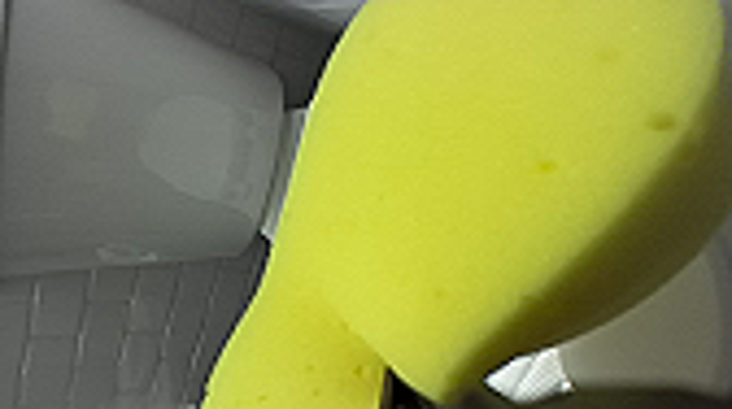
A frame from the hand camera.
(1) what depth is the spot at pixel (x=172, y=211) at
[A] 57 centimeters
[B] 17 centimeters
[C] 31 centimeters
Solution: A
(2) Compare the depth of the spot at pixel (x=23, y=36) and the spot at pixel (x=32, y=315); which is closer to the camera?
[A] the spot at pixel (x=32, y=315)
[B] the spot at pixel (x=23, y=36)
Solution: B
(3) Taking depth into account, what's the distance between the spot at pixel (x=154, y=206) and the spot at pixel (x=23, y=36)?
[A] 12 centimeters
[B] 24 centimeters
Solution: B
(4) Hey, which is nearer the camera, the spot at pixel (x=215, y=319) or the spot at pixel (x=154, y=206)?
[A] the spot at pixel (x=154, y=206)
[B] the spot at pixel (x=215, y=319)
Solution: A
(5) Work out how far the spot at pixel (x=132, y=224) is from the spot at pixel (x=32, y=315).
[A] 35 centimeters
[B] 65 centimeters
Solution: A
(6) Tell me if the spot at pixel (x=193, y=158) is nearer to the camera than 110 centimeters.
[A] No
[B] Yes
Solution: B
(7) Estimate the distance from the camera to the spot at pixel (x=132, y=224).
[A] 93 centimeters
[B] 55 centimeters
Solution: B
